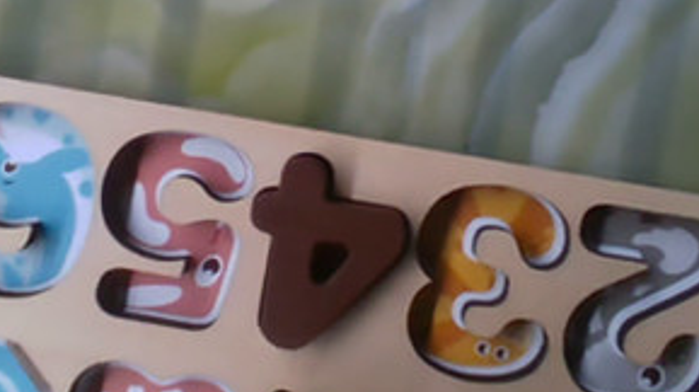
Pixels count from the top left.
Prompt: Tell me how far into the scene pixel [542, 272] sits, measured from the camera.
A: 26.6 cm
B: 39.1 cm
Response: A

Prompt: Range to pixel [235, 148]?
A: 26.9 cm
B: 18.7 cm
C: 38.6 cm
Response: A

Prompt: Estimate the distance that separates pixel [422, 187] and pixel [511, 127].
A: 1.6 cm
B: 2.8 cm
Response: B

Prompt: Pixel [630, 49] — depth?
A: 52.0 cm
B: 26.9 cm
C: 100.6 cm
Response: B

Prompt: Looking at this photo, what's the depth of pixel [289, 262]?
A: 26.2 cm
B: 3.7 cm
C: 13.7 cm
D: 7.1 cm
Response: A

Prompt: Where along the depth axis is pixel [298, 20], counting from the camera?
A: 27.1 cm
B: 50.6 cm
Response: A

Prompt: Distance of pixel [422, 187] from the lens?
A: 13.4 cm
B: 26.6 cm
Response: B

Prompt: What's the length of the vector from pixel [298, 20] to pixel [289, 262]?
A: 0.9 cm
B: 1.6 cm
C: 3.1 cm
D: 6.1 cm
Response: D

